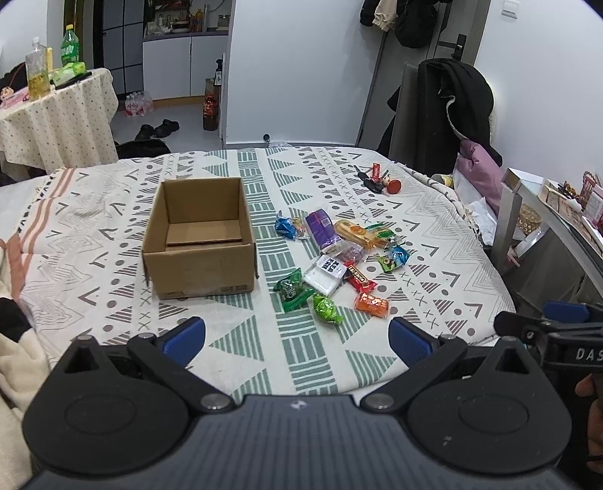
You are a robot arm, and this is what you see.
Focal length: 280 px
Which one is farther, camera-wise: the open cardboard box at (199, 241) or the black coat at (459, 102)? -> the black coat
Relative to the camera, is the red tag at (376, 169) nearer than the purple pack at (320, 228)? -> no
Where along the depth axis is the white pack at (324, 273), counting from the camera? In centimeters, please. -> ~46.1cm
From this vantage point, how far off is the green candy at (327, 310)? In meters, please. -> ~0.403m
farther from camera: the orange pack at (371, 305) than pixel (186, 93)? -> no
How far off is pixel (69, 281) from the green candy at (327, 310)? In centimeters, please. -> ~46.4cm
